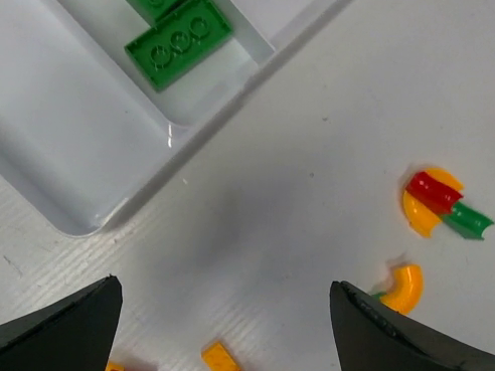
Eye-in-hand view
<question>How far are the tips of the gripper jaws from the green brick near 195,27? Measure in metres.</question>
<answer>0.190 metres</answer>
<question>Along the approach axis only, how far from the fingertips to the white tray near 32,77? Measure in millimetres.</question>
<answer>157 millimetres</answer>
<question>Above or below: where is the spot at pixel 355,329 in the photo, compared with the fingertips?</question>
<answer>below</answer>
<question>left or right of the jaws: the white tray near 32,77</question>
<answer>left</answer>
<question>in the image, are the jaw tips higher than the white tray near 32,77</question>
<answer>no</answer>
